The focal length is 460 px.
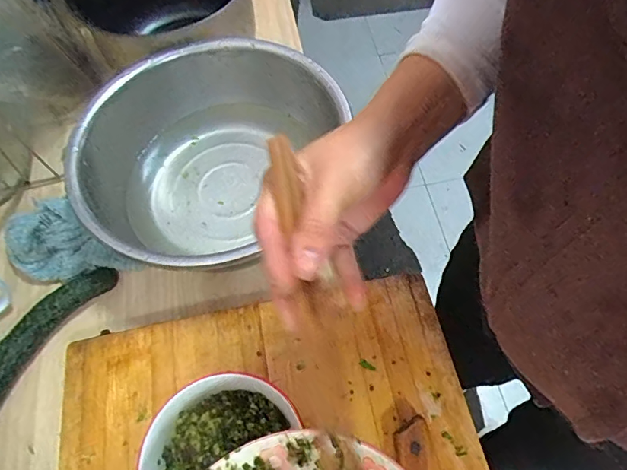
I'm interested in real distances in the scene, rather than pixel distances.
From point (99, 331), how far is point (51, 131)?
293 millimetres

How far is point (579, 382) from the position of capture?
0.164 metres

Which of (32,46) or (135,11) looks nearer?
(32,46)

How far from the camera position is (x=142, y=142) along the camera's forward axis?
1.816 ft

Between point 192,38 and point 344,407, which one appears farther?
point 192,38

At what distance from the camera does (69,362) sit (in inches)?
17.80

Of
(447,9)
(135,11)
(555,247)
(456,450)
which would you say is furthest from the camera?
(135,11)

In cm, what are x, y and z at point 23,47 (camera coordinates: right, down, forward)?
(-33.7, -21.8, 53.2)

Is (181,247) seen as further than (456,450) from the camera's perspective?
Yes

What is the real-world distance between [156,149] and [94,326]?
219 millimetres

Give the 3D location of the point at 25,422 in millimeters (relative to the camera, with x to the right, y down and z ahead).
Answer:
(-275, 179, 439)

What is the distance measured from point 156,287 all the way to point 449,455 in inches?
13.04

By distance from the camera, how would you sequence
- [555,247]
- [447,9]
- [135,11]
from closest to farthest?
1. [555,247]
2. [447,9]
3. [135,11]

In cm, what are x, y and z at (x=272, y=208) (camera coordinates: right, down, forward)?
(-2.2, -1.4, 24.6)

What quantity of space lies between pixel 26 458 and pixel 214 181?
33.2 centimetres

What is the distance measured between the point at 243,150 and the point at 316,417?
32.4cm

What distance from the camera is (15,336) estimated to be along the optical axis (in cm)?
45.0

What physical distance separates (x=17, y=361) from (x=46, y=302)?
0.061 m

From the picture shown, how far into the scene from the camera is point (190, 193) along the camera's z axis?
53.7 centimetres

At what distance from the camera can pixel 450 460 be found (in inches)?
15.12

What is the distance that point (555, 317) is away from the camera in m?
0.169

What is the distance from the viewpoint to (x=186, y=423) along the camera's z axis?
14.63 inches

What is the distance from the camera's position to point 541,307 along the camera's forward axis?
175 mm
